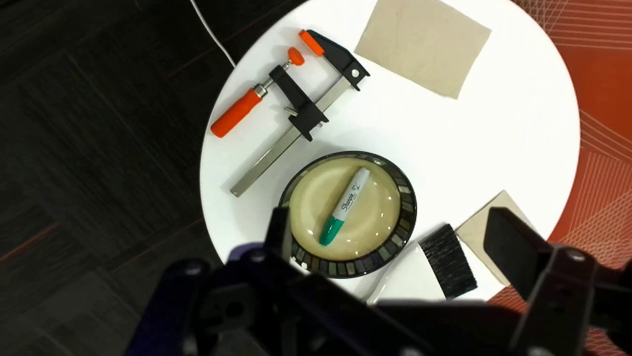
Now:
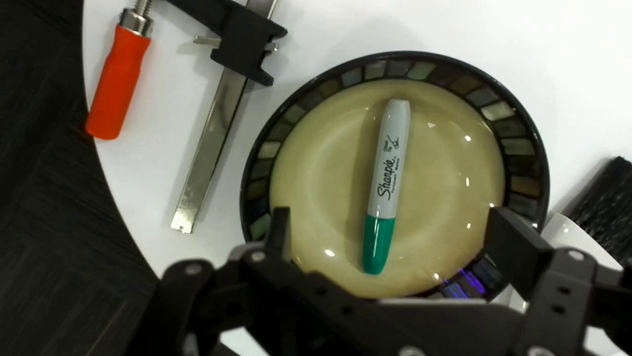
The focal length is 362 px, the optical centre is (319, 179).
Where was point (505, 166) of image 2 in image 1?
[400, 213]
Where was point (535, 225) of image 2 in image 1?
[403, 243]
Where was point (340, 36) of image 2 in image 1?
[349, 129]
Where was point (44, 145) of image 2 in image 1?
[36, 63]
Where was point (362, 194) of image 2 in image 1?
[333, 205]
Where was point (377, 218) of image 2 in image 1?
[336, 219]
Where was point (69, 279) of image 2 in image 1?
[8, 188]
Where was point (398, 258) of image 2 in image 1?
[337, 241]
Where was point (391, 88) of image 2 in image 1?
[364, 163]
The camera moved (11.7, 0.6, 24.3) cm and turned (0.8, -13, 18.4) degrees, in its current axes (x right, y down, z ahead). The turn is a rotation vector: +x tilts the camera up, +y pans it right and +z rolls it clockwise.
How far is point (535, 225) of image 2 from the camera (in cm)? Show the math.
Same point in image 1: (403, 243)
Lens distortion: small
Corrected for the turn = (403, 243) rotated by (-0.8, 13, -18.4) degrees = (514, 208)
Disparity in x = 514 − 535 = -21 px
Pixels from centre = 514 − 319 = 195 px
Depth = (focal length × move right − pixels from centre × move ahead) ÷ disparity = (362 × 11.7 − 195 × 24.3) ÷ (-21) = (4235.4 − 4738.5) ÷ (-21) = -503.1 ÷ (-21) = 24.0 cm
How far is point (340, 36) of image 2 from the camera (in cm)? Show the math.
Same point in image 1: (349, 129)
Lens distortion: small
Corrected for the turn = (349, 129) rotated by (-0.8, 13, -18.4) degrees = (416, 112)
Disparity in x = 416 − 340 = 76 px
Pixels from centre = 416 − 319 = 97 px
Depth = (focal length × move right − pixels from centre × move ahead) ÷ disparity = (362 × 11.7 − 97 × 24.3) ÷ 76 = (4235.4 − 2357.1) ÷ 76 = 1878.3 ÷ 76 = 24.7 cm
